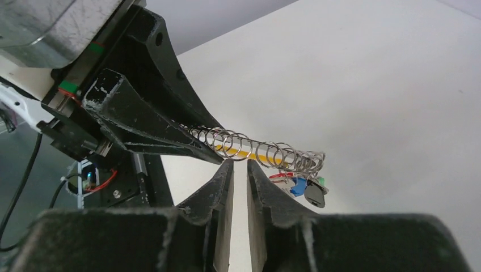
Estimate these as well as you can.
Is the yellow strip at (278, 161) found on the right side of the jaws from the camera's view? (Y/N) Y
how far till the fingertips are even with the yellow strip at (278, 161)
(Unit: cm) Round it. 2 cm
